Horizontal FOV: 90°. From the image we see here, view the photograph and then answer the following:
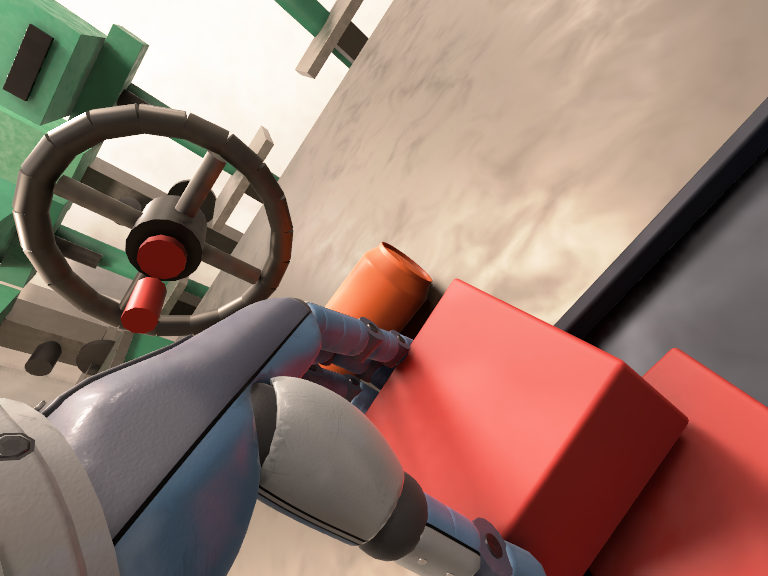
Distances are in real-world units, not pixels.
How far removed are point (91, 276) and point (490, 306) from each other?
19.446 ft

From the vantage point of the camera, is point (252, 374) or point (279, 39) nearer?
point (252, 374)

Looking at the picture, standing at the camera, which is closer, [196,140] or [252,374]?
[252,374]

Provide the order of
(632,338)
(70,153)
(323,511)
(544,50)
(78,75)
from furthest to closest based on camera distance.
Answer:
1. (78,75)
2. (544,50)
3. (70,153)
4. (632,338)
5. (323,511)

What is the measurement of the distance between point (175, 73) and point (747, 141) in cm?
507.1

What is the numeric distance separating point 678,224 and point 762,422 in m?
0.08

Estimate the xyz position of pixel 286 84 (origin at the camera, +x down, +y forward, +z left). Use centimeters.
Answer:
(-233.9, 444.0, 112.0)

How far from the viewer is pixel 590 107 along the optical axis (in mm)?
288

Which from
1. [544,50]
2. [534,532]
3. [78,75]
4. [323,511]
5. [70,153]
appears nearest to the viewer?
[323,511]

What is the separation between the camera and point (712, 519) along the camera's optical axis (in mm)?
125

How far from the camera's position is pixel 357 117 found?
712 mm

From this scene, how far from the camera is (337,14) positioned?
2042 mm

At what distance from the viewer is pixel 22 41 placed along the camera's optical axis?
62.41 inches

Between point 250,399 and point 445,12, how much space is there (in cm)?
70.1

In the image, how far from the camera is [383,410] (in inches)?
6.51

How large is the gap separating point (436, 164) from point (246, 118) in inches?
186.98

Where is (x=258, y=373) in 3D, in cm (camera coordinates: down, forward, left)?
(1.8, 8.2, 2.6)

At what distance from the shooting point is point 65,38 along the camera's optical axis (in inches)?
64.34

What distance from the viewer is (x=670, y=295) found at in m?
0.17

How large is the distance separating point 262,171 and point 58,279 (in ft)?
0.59

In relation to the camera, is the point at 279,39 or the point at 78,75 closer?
the point at 78,75

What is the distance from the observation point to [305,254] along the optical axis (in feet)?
2.02

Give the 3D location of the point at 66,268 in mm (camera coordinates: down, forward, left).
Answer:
(-15, 304, 250)
